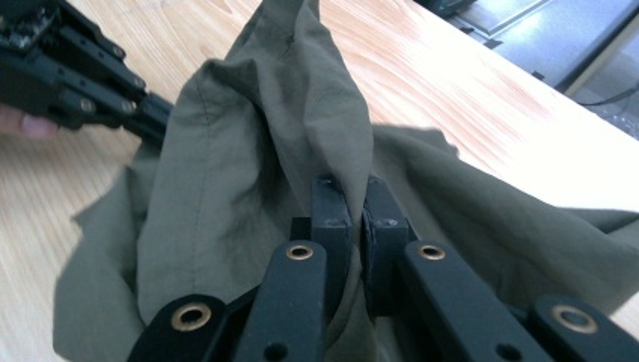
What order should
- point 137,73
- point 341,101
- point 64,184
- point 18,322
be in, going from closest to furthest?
point 341,101, point 18,322, point 64,184, point 137,73

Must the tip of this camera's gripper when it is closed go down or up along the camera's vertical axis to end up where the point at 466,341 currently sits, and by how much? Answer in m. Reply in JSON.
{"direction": "down", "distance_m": 0.017}

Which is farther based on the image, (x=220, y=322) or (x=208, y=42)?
(x=208, y=42)

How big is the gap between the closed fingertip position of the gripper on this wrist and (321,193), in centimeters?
2.0

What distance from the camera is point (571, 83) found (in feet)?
4.249

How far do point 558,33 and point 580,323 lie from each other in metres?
2.036

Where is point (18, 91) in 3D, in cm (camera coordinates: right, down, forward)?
(-14.7, -4.4, 16.0)

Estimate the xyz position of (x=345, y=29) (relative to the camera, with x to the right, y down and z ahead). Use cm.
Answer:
(2.9, -16.2, 35.1)

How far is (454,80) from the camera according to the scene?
0.317 m

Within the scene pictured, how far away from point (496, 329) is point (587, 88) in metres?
1.725

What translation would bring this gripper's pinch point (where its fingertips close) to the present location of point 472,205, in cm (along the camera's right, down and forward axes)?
(8.1, 0.8, 7.9)

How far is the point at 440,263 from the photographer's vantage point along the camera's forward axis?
0.068m

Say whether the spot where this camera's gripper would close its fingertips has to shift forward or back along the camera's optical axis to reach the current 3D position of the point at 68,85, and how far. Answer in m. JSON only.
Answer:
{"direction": "forward", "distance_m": 0.060}

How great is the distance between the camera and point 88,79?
0.668 feet

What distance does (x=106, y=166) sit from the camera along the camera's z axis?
0.236m

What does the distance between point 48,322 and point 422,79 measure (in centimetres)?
33.3

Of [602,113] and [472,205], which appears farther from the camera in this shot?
[602,113]

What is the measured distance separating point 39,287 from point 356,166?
20.3 centimetres

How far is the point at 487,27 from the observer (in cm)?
157.9

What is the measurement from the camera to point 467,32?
154.6 centimetres

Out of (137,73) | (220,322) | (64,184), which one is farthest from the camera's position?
(137,73)

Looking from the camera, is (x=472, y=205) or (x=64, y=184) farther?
(x=64, y=184)

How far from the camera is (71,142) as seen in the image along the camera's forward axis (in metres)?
0.246

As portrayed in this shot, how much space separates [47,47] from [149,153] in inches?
3.16

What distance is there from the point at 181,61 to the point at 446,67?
0.258 metres

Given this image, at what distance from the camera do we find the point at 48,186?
0.735ft

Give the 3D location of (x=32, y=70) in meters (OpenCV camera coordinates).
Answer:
(-0.140, -0.054, 0.159)
